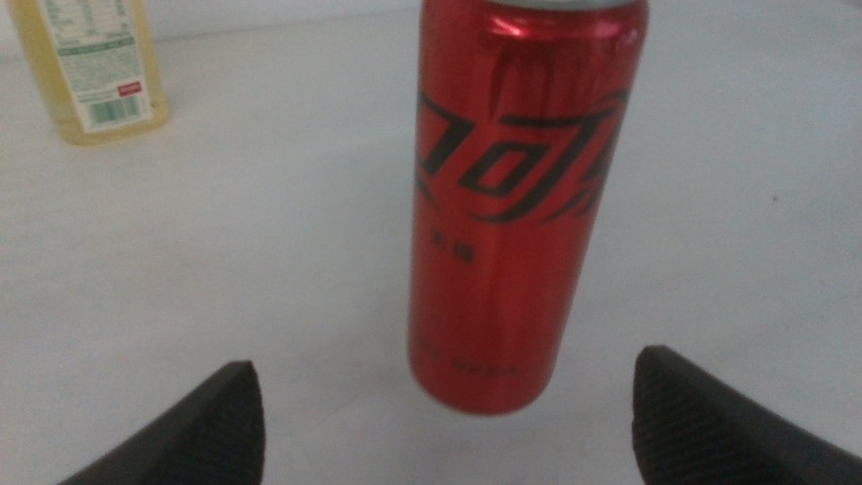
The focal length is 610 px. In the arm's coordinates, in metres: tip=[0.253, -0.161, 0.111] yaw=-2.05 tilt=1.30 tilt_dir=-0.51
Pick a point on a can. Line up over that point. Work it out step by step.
Can: pixel (517, 202)
Where the gripper would land: below the picture
Error right in the picture: about 0.020 m
Error up in the picture: about 0.060 m
Picture right, in the arm's axes = (cos(yaw), sin(yaw)) = (cos(-2.05), sin(-2.05)) = (-0.461, -0.887)
Picture up, in the arm's axes = (-sin(yaw), cos(yaw)) = (0.887, -0.461)
Move = error right * picture right + error up * picture up = 0.020 * (-0.461, -0.887) + 0.060 * (0.887, -0.461) = (0.044, -0.045) m
New position = tip + move = (0.253, -0.161) + (0.044, -0.045) = (0.297, -0.206) m
Length of the move = sqrt(0.044^2 + (-0.045)^2) = 0.063 m
Lined up to begin with (within 0.02 m)? 0.063 >= 0.02, so no
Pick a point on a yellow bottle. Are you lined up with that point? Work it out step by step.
Yellow bottle: pixel (88, 68)
Where the gripper would land: below the picture
Error right in the picture: about -0.183 m
Error up in the picture: about 0.246 m
Picture right, in the arm's axes = (cos(yaw), sin(yaw)) = (cos(-2.05), sin(-2.05)) = (-0.461, -0.887)
Picture up, in the arm's axes = (-sin(yaw), cos(yaw)) = (0.887, -0.461)
Move = error right * picture right + error up * picture up = -0.183 * (-0.461, -0.887) + 0.246 * (0.887, -0.461) = (0.303, 0.049) m
New position = tip + move = (0.253, -0.161) + (0.303, 0.049) = (0.556, -0.112) m
Length of the move = sqrt(0.303^2 + 0.049^2) = 0.307 m
Lined up (within 0.02 m)? 0.307 >= 0.02, so no
